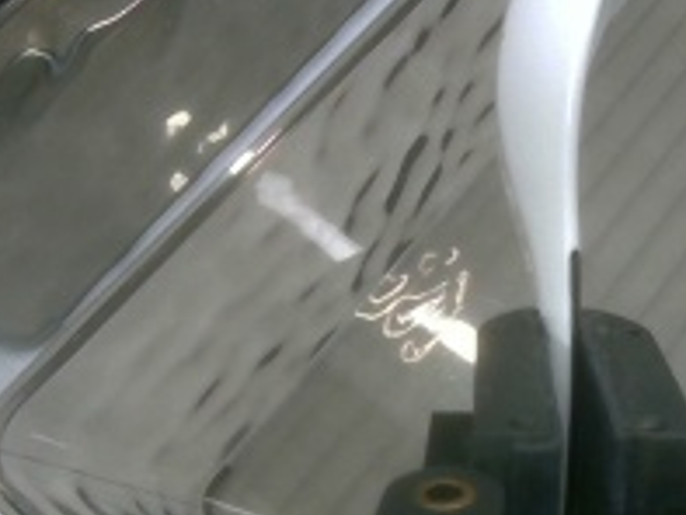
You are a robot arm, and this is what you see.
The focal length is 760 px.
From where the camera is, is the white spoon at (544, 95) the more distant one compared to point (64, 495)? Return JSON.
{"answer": false}
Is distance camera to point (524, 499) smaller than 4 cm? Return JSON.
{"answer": false}
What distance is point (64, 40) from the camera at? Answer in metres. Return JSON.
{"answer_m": 0.168}
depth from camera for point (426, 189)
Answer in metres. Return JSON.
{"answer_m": 0.189}
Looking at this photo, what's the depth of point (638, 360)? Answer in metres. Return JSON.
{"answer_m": 0.083}
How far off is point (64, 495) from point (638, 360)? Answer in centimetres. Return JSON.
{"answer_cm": 9.1}
